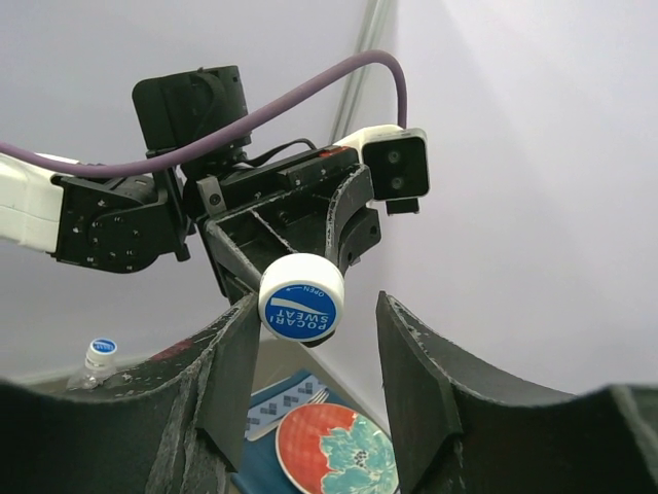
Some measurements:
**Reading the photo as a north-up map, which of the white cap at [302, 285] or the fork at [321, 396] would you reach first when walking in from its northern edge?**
the white cap

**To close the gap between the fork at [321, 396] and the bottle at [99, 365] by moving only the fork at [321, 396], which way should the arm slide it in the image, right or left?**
left

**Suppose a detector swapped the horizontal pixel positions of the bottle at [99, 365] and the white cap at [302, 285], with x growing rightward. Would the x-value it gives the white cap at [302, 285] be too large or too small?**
too small

